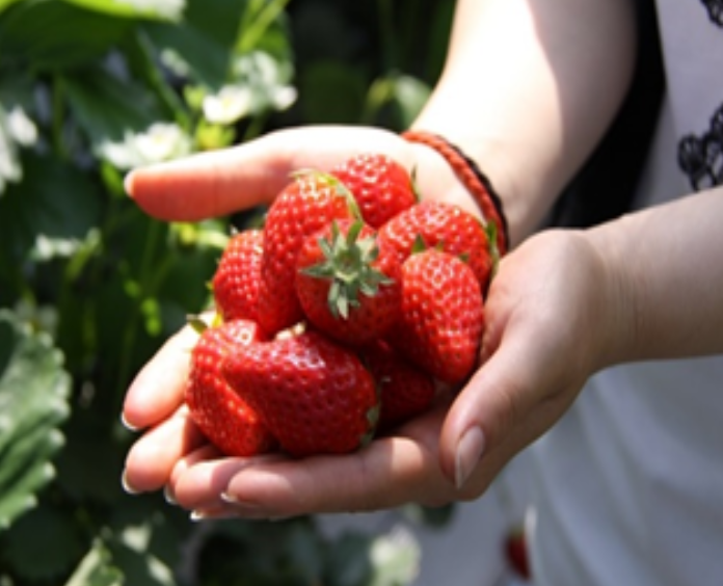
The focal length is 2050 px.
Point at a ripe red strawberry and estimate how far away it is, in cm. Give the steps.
Location: (291, 236)
Opposite edges: (264, 327), (322, 174)
Size in pixels = sqrt((322 - 264)^2 + (327 - 174)^2) = 164 px
Real size ≈ 5.1 cm
Distance from the camera = focal length * real size / size in pixels = 2050 * 5.1 / 164 = 63.8 cm
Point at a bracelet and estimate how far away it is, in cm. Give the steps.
Location: (469, 181)
Opposite edges: (418, 130), (508, 244)
Size in pixels = sqrt((508 - 418)^2 + (244 - 130)^2) = 145 px
Real size ≈ 4.9 cm
Distance from the camera = focal length * real size / size in pixels = 2050 * 4.9 / 145 = 69.3 cm
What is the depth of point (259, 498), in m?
0.584
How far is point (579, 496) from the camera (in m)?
0.759
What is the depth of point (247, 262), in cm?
65.1
